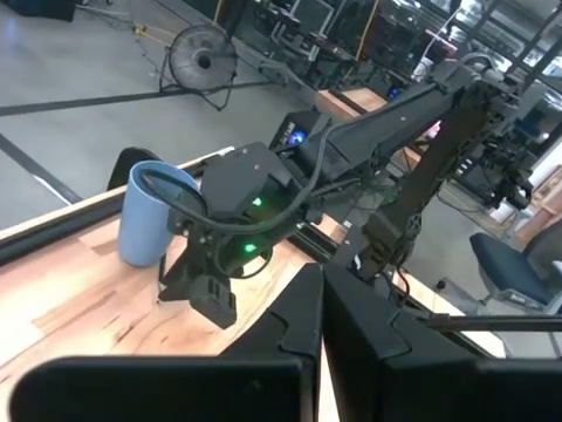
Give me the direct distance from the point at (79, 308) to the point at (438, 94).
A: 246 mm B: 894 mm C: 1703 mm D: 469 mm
D: 469 mm

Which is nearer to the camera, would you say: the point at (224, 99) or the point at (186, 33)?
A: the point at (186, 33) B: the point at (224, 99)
A: the point at (186, 33)

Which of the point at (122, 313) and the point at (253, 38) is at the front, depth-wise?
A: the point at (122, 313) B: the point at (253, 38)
A: the point at (122, 313)

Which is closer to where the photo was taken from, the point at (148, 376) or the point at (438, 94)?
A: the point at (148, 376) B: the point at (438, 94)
A: the point at (148, 376)

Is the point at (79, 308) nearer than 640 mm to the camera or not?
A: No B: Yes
B: Yes

